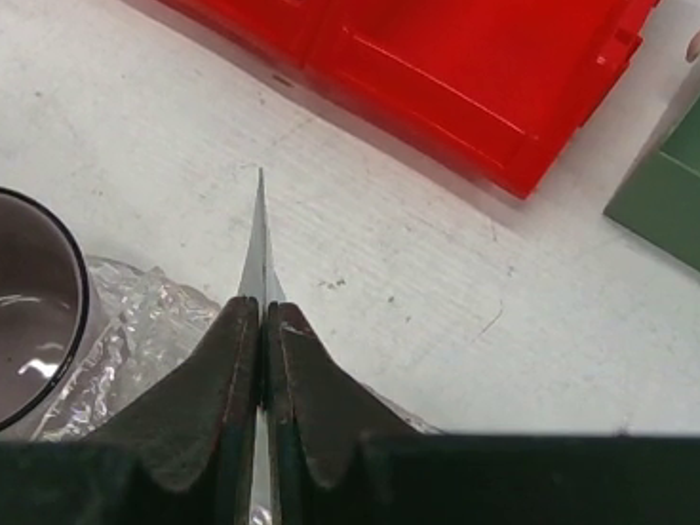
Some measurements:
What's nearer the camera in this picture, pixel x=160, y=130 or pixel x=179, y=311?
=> pixel x=179, y=311
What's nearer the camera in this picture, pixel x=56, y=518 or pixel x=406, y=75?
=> pixel x=56, y=518
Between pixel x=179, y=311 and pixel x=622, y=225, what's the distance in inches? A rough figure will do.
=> 9in
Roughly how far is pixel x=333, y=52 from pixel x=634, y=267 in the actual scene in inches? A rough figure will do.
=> 7in
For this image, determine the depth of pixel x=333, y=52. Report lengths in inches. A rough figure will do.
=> 13in
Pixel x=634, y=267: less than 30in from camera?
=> yep
